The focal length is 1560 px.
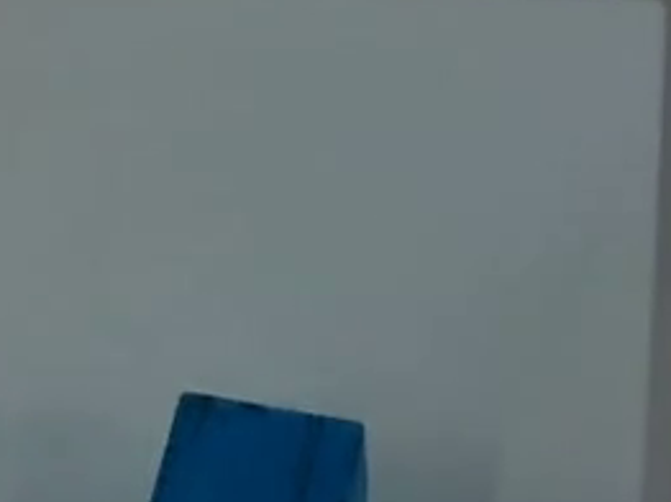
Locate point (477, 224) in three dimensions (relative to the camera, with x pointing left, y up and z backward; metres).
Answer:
(-0.042, 0.008, -0.471)

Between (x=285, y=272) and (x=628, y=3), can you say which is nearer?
(x=285, y=272)

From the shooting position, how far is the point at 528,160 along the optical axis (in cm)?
48.2

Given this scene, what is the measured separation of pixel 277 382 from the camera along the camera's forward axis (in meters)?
0.45

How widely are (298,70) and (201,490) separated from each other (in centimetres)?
17.3

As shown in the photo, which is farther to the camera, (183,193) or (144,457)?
(183,193)

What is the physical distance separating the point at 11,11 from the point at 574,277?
20.8 centimetres

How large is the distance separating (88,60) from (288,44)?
6.5cm

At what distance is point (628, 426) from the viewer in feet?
1.43

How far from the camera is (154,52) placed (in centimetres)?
51.2

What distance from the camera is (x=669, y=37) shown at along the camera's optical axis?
0.50 m

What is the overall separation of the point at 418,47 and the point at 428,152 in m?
0.04

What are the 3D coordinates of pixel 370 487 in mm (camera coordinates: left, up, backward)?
(-10, -66, -429)

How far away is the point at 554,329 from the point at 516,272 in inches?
0.85

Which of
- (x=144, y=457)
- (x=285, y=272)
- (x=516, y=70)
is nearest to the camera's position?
(x=144, y=457)

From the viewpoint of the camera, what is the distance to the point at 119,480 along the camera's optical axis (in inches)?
17.07

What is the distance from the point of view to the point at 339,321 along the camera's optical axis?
0.46 m

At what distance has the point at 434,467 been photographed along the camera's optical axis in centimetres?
43.1

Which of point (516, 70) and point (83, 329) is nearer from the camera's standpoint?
point (83, 329)

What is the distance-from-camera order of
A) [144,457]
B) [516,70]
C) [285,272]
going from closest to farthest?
[144,457]
[285,272]
[516,70]

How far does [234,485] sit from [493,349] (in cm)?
10.3

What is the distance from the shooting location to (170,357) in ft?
1.49

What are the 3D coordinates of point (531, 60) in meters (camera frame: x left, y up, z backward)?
(-0.061, 0.059, -0.501)
